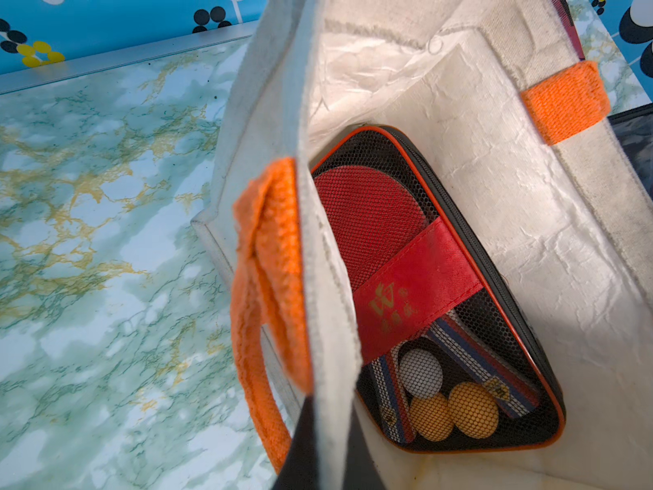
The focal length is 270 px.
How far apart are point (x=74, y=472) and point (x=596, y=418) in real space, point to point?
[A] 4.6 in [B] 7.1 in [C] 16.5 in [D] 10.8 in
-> [C]
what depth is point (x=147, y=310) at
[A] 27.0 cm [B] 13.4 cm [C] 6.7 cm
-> [A]
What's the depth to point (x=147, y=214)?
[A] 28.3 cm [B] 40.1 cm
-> [A]
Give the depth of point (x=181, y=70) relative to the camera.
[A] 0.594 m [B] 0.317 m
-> [B]
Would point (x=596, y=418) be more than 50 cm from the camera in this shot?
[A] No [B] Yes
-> [A]
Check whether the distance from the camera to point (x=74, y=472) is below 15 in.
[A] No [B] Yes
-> [B]
